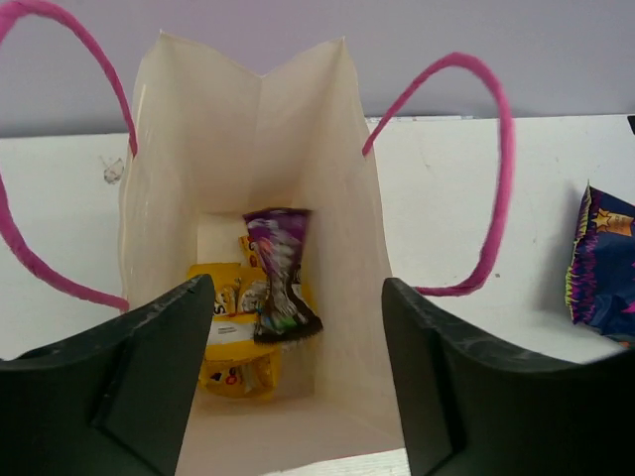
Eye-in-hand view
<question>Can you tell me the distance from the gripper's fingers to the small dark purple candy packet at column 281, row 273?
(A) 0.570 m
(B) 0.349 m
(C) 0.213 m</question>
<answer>(C)</answer>
